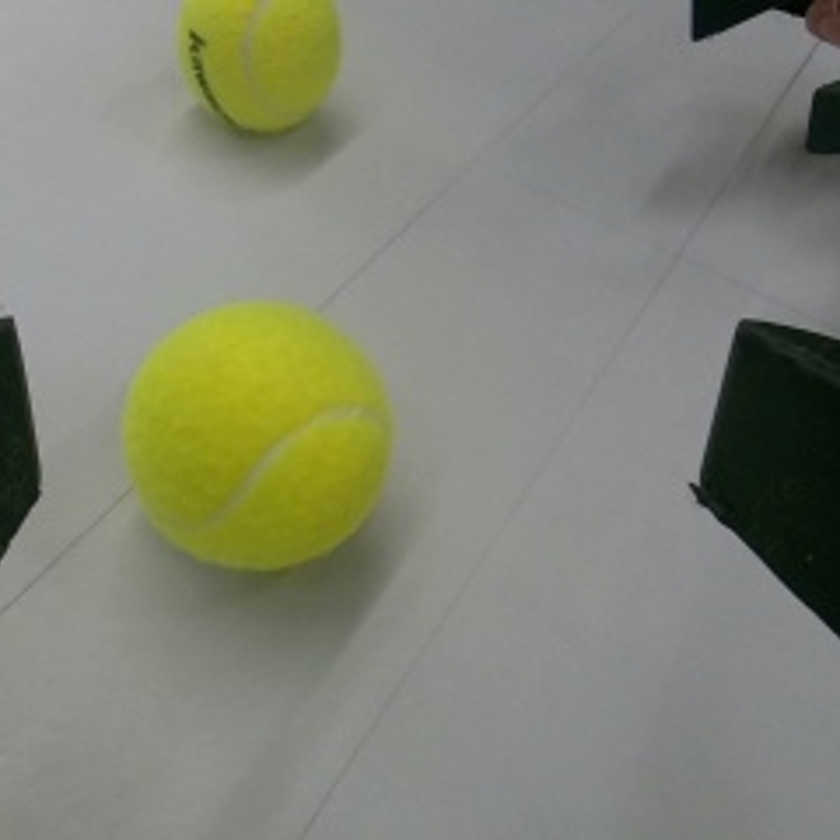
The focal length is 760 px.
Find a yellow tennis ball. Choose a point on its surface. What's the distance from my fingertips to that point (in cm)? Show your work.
Where the fingertips would meet: at (354, 386), depth ≈ 10.8 cm
Yellow tennis ball: at (257, 425), depth ≈ 16.2 cm
Forward = object depth - fingertip depth = 16.2 - 10.8 = 5.4 cm
Right of the fingertips ≈ -1.8 cm
Down from the fingertips ≈ 0.6 cm
Distance = √(forward² + right² + down²) = √(5.4² + (-1.8)² + 0.6²) = 5.7 cm
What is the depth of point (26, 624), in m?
0.191
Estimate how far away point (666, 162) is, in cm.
33.9
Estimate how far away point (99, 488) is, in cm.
21.8
